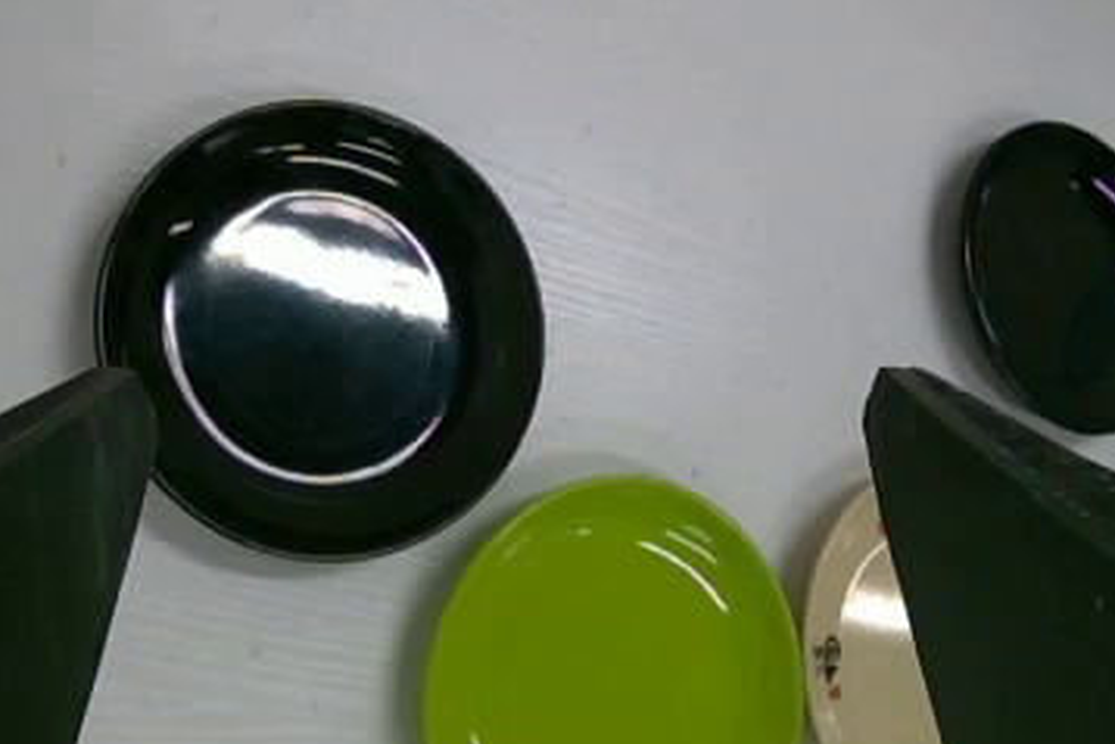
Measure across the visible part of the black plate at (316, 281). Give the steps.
Actual size ≈ 14.8 cm
Edge pixels: (228, 119), (421, 538)
Apparent size = sqrt((421 - 228)^2 + (538 - 119)^2) = 461 px
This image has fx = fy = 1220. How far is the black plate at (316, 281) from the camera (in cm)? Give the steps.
Distance from the camera = focal length * actual size / apparent size = 1220 * 14.8 / 461 = 39.2 cm
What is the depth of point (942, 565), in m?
0.125
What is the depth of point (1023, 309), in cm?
55.8
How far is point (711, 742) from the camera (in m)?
0.437
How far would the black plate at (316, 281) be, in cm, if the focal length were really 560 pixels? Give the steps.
Distance from the camera = focal length * actual size / apparent size = 560 * 14.8 / 461 = 18.0 cm
